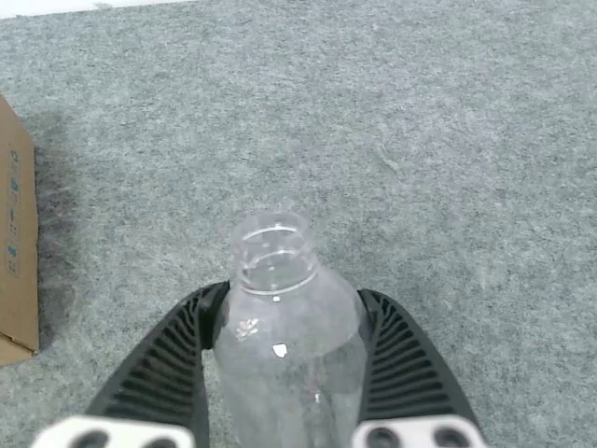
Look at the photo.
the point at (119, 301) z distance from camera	0.238m
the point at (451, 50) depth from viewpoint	0.350m
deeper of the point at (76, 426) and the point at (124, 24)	the point at (124, 24)
